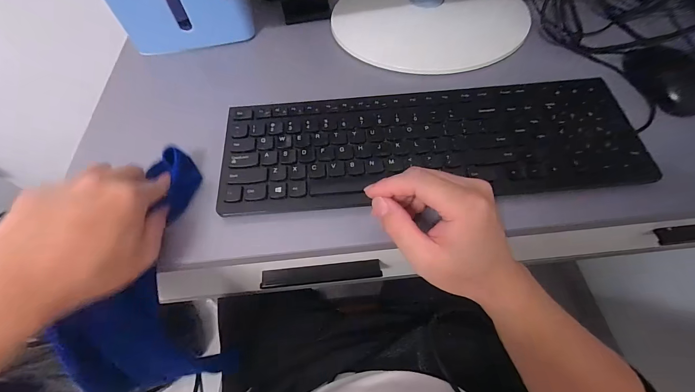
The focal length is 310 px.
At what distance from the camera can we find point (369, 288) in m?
0.493

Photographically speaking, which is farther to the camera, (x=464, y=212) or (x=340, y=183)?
(x=340, y=183)

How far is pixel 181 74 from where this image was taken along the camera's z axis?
45.1cm

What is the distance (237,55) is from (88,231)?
34.8cm

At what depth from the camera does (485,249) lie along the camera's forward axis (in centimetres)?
22.3

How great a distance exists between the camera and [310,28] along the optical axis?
45.8 centimetres

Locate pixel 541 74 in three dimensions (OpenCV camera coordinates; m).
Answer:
(0.223, -0.139, 0.358)

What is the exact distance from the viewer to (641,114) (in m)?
0.335

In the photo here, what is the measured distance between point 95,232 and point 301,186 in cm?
15.8

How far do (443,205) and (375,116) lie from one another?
154mm

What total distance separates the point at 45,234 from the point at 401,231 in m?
0.232

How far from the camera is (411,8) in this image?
46.0 cm

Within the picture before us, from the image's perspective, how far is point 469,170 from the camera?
30.1 cm

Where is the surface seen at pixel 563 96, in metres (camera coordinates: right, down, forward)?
(0.231, -0.107, 0.334)

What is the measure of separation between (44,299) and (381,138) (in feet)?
0.930

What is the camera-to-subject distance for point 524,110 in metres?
0.331

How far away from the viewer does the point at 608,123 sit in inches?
12.33

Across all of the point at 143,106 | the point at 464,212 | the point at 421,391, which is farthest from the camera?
the point at 143,106

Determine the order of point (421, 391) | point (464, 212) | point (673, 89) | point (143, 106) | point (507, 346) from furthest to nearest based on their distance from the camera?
1. point (143, 106)
2. point (673, 89)
3. point (421, 391)
4. point (507, 346)
5. point (464, 212)

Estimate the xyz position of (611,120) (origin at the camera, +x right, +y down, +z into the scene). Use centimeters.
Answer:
(26.7, -7.6, 31.6)

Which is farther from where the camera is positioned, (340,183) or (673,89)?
(673,89)

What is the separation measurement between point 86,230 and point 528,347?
0.338 m

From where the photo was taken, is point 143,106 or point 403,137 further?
point 143,106
